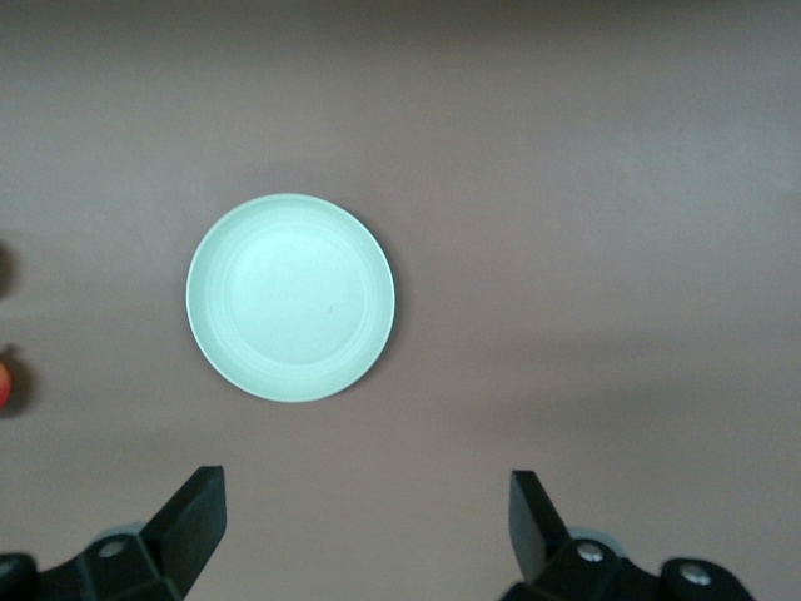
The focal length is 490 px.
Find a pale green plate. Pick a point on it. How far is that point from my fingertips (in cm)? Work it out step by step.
Where the fingertips would meet: pixel (371, 478), depth ≈ 16.4 cm
Pale green plate: pixel (290, 297), depth ≈ 54.5 cm
Forward = object depth - fingertip depth = 54.5 - 16.4 = 38.1 cm
Right of the fingertips ≈ -11.6 cm
Down from the fingertips ≈ -6.5 cm
Distance = sqrt(forward^2 + right^2 + down^2) = sqrt(38.1^2 + (-11.6)^2 + (-6.5)^2) = 40.4 cm
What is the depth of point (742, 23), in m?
0.528
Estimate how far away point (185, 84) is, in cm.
52.8
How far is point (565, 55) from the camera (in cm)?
52.9
